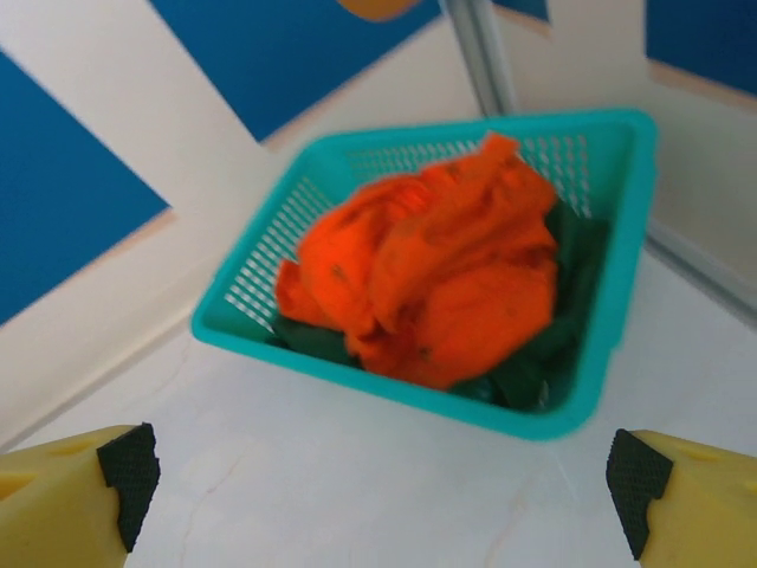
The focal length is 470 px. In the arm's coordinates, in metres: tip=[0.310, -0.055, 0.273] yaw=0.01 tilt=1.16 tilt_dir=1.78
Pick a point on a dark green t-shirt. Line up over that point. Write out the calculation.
Dark green t-shirt: pixel (526, 378)
Where the gripper would land: below the image
Gap right in the image ≈ 0.008 m
Gap up in the image ≈ 0.117 m
Image right, in the arm's axes = (cos(yaw), sin(yaw)) = (cos(0.01), sin(0.01)) = (1.000, 0.010)
Image up, in the arm's axes = (-sin(yaw), cos(yaw)) = (-0.010, 1.000)
Move = gap right × image right + gap up × image up = 0.008 × (1.000, 0.010) + 0.117 × (-0.010, 1.000) = (0.007, 0.117) m
Goal = tip + move = (0.310, -0.055) + (0.007, 0.117) = (0.317, 0.062) m
Distance to move = √(0.007² + 0.117²) = 0.117 m
Lined up before the move (within 0.02 m)? 0.117 ≥ 0.02, so no
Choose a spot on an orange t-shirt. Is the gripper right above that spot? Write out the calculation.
Orange t-shirt: pixel (437, 278)
Where the gripper would land: below the image
Gap right in the image ≈ -0.036 m
Gap up in the image ≈ 0.183 m
Image right, in the arm's axes = (cos(yaw), sin(yaw)) = (cos(0.01), sin(0.01)) = (1.000, 0.010)
Image up, in the arm's axes = (-sin(yaw), cos(yaw)) = (-0.010, 1.000)
Move = gap right × image right + gap up × image up = -0.036 × (1.000, 0.010) + 0.183 × (-0.010, 1.000) = (-0.038, 0.183) m
Goal = tip + move = (0.310, -0.055) + (-0.038, 0.183) = (0.272, 0.128) m
Distance to move = √((-0.038)² + 0.183²) = 0.187 m
Lined up (within 0.02 m)? 0.187 ≥ 0.02, so no
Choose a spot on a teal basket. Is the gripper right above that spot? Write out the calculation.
Teal basket: pixel (355, 376)
Where the gripper would land: below the image
Gap right in the image ≈ -0.096 m
Gap up in the image ≈ 0.111 m
Image right, in the arm's axes = (cos(yaw), sin(yaw)) = (cos(0.01), sin(0.01)) = (1.000, 0.010)
Image up, in the arm's axes = (-sin(yaw), cos(yaw)) = (-0.010, 1.000)
Move = gap right × image right + gap up × image up = -0.096 × (1.000, 0.010) + 0.111 × (-0.010, 1.000) = (-0.097, 0.110) m
Goal = tip + move = (0.310, -0.055) + (-0.097, 0.110) = (0.213, 0.055) m
Distance to move = √((-0.097)² + 0.110²) = 0.147 m
Lined up (within 0.02 m)? 0.147 ≥ 0.02, so no
